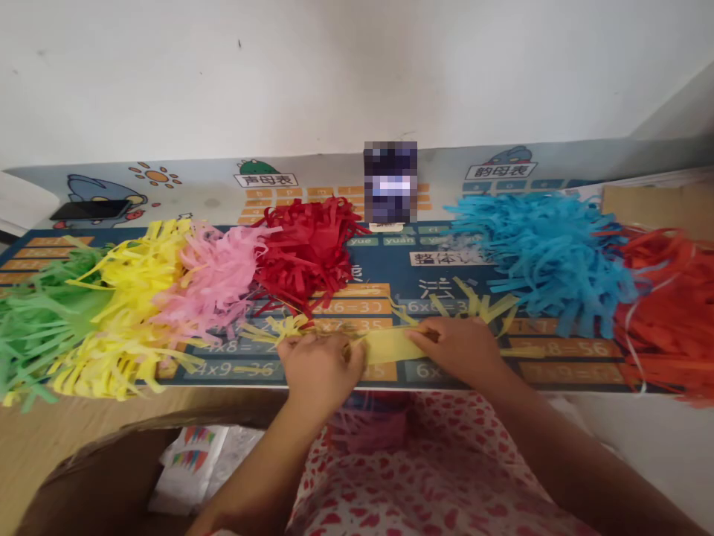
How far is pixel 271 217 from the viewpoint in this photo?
18.70 inches

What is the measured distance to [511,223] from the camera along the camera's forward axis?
16.78 inches

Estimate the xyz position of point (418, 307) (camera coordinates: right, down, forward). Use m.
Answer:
(0.096, 0.082, 0.364)

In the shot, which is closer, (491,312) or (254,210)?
(491,312)

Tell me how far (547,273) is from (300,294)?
376mm

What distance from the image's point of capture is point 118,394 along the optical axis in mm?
314

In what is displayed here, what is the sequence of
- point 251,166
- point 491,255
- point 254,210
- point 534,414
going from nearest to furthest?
point 534,414, point 491,255, point 251,166, point 254,210

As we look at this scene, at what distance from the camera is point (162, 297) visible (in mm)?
342

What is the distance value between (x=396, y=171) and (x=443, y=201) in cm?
18.0

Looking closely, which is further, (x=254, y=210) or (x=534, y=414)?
(x=254, y=210)

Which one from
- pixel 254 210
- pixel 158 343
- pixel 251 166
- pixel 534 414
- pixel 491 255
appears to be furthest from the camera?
pixel 254 210

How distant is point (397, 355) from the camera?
32.7 cm

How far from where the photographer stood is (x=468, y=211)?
467 mm

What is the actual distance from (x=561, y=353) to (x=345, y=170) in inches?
21.32

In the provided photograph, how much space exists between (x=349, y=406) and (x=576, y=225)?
55.8 centimetres

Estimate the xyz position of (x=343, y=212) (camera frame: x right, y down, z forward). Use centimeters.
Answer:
(-2.7, -14.5, 46.1)

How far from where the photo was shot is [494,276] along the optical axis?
1.275 feet

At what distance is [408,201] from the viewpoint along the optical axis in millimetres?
450

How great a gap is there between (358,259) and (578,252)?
33.5cm

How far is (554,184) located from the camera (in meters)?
0.50

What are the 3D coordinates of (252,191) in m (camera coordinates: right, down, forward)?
(-0.243, -0.235, 0.544)

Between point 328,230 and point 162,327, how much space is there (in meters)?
0.34

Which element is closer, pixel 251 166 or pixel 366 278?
pixel 366 278
